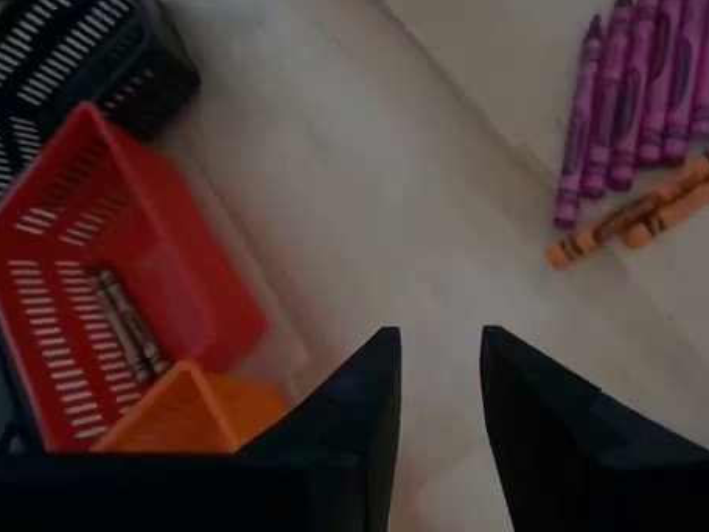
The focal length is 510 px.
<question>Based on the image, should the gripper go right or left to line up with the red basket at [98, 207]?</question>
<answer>Left.</answer>
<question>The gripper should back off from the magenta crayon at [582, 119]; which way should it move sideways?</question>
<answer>Left.</answer>
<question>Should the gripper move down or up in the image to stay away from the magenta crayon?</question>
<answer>Down.</answer>
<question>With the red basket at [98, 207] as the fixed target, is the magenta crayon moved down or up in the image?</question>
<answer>Down.</answer>
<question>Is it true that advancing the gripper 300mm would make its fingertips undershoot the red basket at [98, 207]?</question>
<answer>No.</answer>
